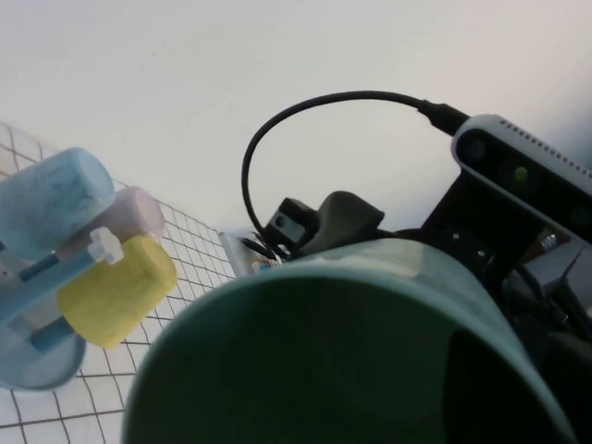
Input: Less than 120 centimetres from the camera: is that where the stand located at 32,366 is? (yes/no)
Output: Yes.
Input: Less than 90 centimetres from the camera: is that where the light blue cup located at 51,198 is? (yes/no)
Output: Yes.
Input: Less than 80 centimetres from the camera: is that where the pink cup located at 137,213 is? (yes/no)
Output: Yes.
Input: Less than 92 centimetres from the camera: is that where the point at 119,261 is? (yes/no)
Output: Yes.
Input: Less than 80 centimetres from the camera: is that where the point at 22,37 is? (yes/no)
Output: Yes.
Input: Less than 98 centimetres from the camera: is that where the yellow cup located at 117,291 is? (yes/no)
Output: Yes.
